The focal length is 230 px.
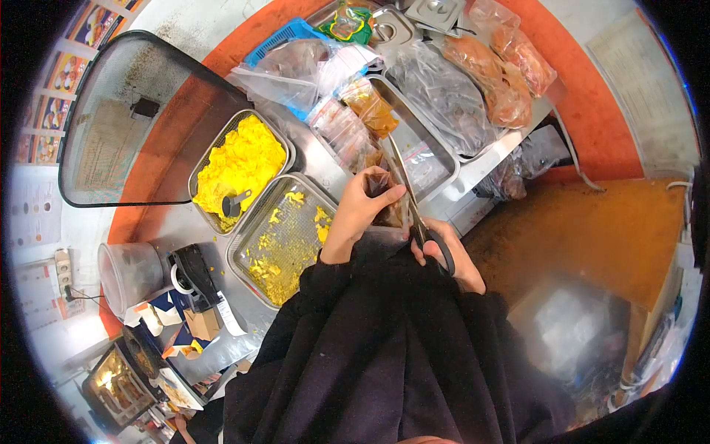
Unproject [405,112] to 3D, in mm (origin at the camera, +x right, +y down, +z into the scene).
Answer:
(101, -235, 474)

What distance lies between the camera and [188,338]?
1.722 ft

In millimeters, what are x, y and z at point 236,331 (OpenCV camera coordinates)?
(-390, 361, 572)

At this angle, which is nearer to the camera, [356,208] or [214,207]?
[356,208]

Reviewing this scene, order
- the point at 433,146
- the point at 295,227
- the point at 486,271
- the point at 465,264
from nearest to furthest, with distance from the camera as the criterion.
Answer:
the point at 465,264 < the point at 433,146 < the point at 295,227 < the point at 486,271

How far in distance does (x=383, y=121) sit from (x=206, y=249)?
0.616 meters

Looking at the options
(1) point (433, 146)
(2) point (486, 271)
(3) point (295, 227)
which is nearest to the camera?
(1) point (433, 146)

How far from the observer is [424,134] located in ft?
1.578

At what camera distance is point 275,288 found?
1.761ft

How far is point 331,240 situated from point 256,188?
10.96 inches

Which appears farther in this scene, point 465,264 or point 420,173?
point 420,173

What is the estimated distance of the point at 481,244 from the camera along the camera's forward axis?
1.053 m

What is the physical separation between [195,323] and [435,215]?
4.141 feet

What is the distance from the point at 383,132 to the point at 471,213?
3.492 feet

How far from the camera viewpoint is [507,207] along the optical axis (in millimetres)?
1136

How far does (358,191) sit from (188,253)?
0.584 meters

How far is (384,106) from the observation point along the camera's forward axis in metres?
0.481

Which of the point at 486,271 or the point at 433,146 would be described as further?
the point at 486,271

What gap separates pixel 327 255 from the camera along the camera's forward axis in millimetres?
294

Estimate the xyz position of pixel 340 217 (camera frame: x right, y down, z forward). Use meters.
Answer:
(-0.026, 0.001, 0.287)

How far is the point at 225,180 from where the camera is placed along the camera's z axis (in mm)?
465

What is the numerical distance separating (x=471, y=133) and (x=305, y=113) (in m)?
0.359

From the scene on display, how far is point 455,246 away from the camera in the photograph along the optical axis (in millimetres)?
282
